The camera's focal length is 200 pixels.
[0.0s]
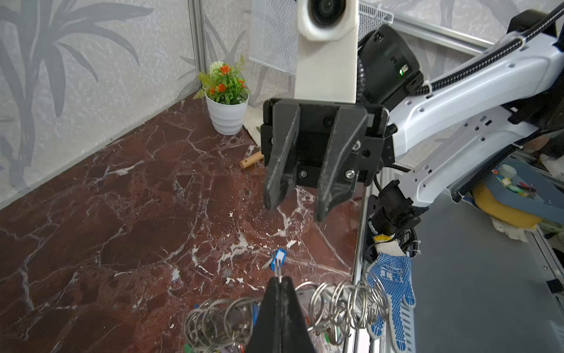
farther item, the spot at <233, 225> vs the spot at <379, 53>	spot at <233, 225>
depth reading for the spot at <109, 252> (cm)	38.4
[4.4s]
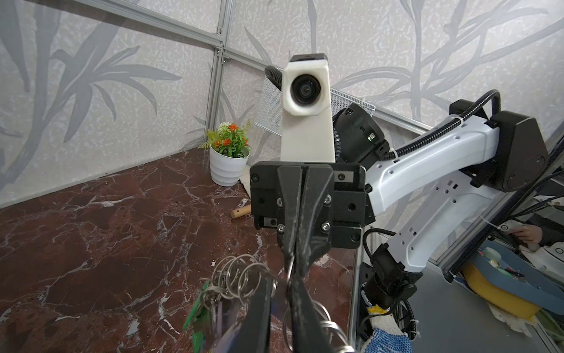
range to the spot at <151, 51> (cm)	56.1
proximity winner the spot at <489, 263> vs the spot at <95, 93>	spot at <95, 93>
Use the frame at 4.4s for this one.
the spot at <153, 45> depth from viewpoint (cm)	55.9
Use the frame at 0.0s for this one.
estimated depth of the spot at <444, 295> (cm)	45.3
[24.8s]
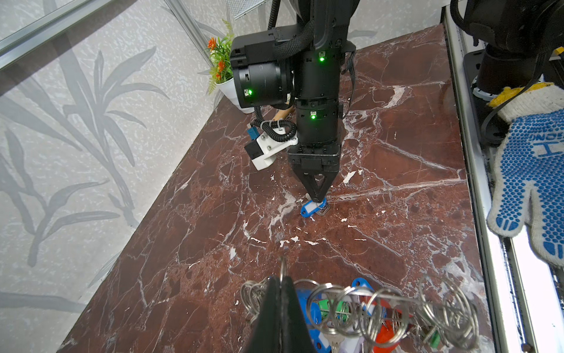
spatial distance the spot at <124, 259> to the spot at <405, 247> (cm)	61.7
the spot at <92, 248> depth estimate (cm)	50.8
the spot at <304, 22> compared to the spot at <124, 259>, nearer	spot at <304, 22>
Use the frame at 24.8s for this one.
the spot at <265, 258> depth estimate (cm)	32.5
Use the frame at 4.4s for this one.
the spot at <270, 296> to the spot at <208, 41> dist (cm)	80.5
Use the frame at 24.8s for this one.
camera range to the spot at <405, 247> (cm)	24.7
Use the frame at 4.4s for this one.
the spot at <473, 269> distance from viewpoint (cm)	60.5
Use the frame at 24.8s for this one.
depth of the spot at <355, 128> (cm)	39.2
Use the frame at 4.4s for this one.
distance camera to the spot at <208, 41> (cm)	68.1
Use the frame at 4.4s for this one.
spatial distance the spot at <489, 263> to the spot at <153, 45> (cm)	111.8
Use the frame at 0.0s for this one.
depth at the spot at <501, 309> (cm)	45.6
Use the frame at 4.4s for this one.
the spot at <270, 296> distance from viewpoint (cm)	8.3
